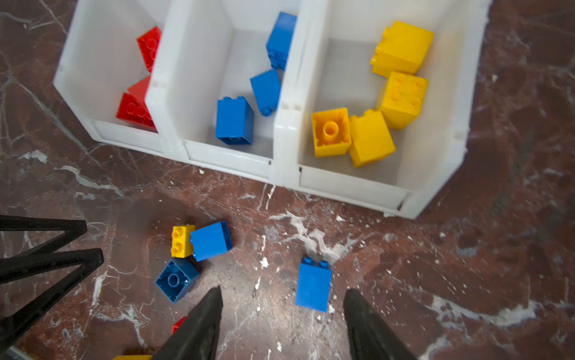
**Suppose the image were accidentally flipped horizontally. Would the blue brick at 178,276 then show up to the left or right of the blue lego at 314,280?**
right

**If this photo were flipped top to bottom, would the blue brick at 178,276 appear to the right or left of the yellow brick at 372,146?**
left

